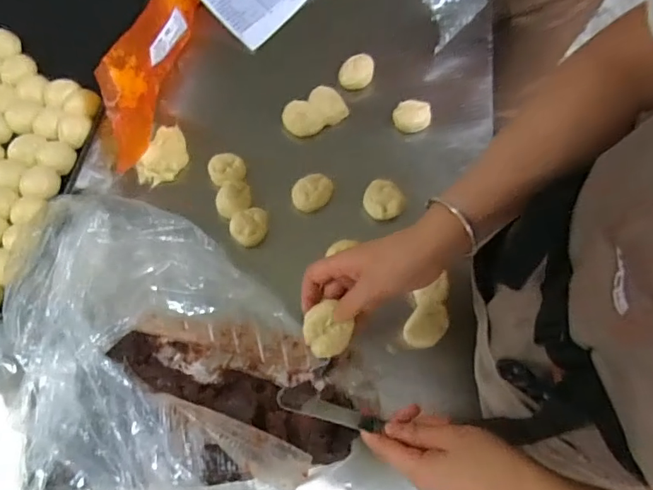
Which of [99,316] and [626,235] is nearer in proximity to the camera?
[626,235]

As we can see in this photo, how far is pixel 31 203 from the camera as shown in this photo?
59.5 centimetres

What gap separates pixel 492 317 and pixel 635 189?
0.215 m

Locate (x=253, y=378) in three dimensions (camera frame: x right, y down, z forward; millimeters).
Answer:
(-94, 169, 594)

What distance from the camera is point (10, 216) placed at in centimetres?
59.1

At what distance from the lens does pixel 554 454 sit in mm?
468

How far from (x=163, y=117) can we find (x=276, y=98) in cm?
20.3

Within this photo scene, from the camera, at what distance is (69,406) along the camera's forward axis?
497 mm

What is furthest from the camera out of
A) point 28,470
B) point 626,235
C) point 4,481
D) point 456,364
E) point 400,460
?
point 456,364

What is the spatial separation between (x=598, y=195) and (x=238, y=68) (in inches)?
24.70

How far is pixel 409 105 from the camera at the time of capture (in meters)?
0.733

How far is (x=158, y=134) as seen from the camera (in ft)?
2.255

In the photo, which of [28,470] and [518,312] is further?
[28,470]

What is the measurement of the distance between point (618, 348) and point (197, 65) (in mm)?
711

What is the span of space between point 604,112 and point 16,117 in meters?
0.717

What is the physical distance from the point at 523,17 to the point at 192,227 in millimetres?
688

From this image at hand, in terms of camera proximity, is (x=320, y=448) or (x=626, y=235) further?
(x=320, y=448)

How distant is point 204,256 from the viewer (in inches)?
24.07

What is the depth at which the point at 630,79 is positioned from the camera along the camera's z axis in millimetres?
414

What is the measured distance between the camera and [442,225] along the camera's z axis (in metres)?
0.432

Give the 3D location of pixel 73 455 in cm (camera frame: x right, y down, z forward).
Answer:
(-25.0, 20.7, 44.5)

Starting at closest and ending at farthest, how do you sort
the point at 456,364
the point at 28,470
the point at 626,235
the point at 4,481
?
the point at 626,235 → the point at 28,470 → the point at 4,481 → the point at 456,364

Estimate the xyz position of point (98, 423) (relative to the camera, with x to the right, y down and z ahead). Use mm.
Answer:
(-241, 188, 481)
